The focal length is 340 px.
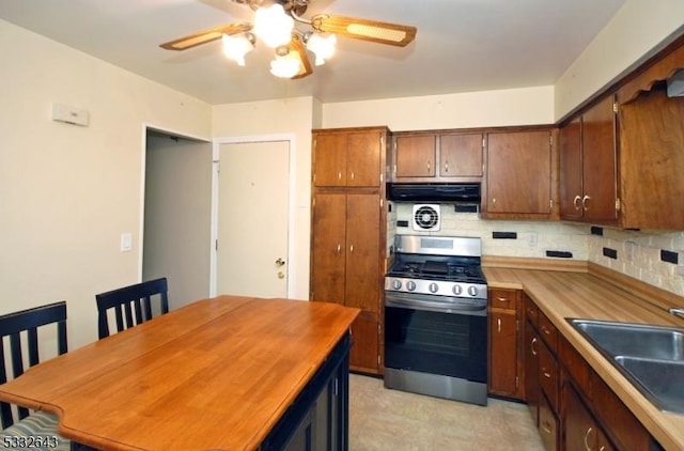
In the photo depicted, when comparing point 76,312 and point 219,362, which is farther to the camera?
point 76,312

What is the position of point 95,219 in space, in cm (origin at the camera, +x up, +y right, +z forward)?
(4, -180, 247)

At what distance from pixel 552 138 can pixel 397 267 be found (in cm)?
165

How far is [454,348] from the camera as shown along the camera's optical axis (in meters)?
2.59

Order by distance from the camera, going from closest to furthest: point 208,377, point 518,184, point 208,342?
1. point 208,377
2. point 208,342
3. point 518,184

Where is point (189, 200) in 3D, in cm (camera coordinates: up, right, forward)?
(27, -161, 358)

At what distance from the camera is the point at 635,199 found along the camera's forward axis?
5.50 ft

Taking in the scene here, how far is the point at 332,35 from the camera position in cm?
146

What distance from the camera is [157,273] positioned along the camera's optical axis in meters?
3.72

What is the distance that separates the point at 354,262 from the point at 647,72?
85.2 inches

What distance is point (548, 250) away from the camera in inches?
117

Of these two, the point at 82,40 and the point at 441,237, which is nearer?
the point at 82,40

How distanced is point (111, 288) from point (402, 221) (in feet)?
8.35

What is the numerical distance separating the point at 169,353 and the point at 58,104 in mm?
1971

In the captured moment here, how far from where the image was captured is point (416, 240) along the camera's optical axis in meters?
3.24

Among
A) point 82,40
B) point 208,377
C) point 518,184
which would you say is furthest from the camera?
point 518,184

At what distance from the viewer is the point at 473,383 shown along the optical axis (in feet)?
8.38

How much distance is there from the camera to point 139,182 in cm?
279

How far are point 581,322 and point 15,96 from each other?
3.34 metres

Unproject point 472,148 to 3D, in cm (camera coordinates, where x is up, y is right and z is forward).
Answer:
(66, 112, 289)

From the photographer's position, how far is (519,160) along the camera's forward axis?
2799 mm

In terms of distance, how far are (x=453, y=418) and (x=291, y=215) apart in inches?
83.6

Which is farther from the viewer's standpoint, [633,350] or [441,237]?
[441,237]
